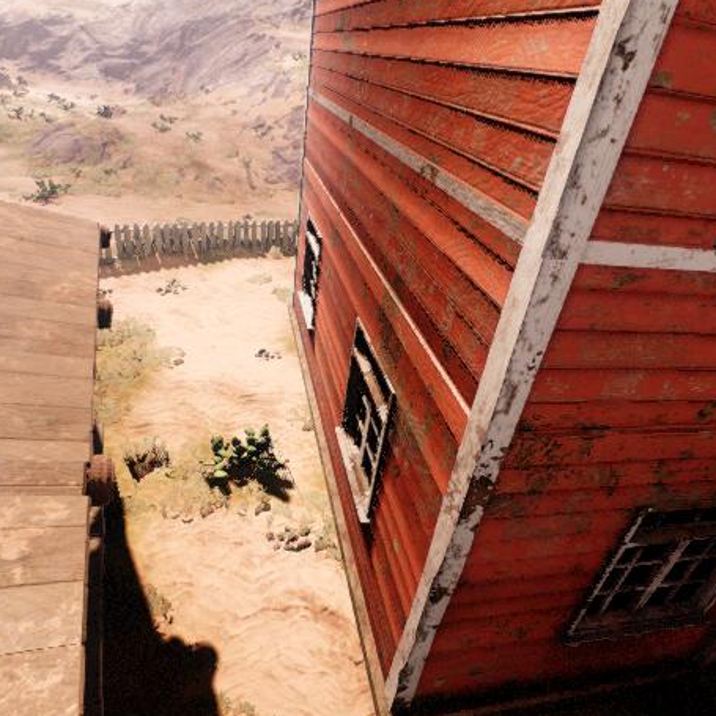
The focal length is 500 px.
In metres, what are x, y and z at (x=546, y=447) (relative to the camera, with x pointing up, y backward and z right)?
(-0.51, -2.80, 1.06)

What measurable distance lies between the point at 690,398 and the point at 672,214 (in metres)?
1.19

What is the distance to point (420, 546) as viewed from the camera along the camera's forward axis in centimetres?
350

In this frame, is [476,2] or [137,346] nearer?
[476,2]

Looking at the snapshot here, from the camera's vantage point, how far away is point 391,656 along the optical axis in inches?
161

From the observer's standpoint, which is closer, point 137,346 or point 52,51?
point 137,346

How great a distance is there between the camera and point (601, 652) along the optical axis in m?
4.37

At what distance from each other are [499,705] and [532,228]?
421cm

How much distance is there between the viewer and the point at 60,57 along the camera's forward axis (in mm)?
38629

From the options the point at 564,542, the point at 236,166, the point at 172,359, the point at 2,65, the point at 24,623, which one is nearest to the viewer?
the point at 24,623

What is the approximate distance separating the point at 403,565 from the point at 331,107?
5.75 m

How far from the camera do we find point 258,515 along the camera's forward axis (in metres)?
6.97

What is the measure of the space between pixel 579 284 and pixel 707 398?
4.26 ft

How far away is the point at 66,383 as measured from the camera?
9.87ft

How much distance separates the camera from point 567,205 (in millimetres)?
2050

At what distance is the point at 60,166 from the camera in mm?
20083

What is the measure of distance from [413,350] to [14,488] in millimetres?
2511

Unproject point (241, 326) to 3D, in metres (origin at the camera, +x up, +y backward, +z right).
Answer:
(0.67, -11.37, -2.62)

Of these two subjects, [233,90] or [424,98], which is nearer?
[424,98]

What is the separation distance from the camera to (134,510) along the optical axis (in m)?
6.62

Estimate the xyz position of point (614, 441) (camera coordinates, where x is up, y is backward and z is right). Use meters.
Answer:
(-0.49, -2.89, 1.49)

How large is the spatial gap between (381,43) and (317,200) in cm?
344

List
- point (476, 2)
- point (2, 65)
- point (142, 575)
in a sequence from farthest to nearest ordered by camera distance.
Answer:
point (2, 65) → point (142, 575) → point (476, 2)
